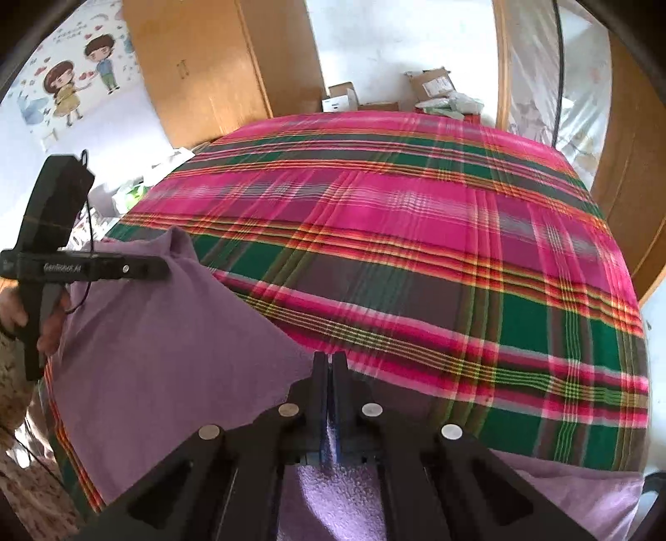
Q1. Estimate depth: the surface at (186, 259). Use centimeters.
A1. 19.1 centimeters

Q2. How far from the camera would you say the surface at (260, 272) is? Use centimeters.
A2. 19.0 centimeters

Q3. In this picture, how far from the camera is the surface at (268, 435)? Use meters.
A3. 0.064 meters

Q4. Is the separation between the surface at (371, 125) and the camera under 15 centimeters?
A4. No

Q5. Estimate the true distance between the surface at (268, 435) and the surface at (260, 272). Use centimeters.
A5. 14.3 centimeters

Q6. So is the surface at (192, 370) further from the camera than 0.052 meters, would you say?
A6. Yes

